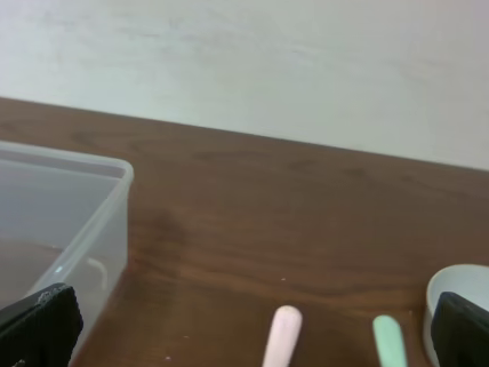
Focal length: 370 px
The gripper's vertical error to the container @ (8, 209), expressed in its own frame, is 9.4 cm down.
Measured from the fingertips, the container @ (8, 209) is 33.6 cm away.
